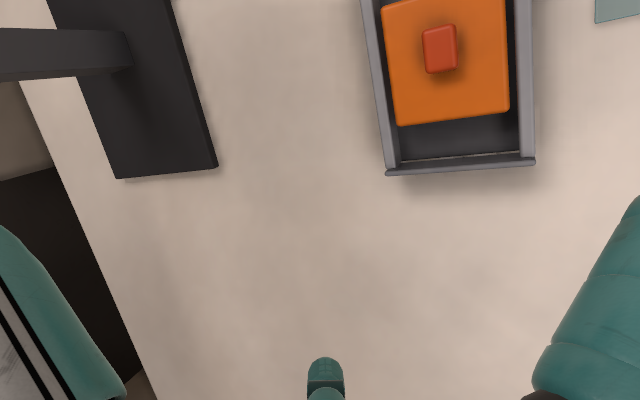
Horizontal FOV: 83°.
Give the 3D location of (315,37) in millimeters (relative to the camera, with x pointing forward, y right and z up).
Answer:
(265, -3, 119)

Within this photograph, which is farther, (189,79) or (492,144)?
(189,79)

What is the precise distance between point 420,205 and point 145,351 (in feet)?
1.608

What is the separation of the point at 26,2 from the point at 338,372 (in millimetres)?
479

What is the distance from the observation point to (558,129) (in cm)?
22.2

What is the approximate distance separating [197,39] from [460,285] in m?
0.297

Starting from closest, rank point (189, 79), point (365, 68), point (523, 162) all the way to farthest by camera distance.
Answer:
point (523, 162) → point (365, 68) → point (189, 79)

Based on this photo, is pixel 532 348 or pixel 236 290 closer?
pixel 532 348

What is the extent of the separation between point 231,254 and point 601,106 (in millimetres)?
332

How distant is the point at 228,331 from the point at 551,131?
1.279 feet

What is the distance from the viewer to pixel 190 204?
38.8cm

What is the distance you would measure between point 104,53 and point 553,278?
0.395m

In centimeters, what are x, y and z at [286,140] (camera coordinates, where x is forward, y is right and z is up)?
(30.8, -2.8, 5.0)

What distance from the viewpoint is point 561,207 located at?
0.236 m

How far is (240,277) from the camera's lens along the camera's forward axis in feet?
1.299

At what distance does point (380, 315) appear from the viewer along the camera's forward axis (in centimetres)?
33.2

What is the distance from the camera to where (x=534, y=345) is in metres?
0.279

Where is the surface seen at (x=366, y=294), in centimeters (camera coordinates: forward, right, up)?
(33.0, 4.2, -8.6)

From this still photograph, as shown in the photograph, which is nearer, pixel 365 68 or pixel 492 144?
pixel 492 144

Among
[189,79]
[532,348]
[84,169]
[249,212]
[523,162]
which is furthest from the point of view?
[84,169]

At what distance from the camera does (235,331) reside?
435mm

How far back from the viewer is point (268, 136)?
31.4cm

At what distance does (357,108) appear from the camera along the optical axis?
0.271 metres
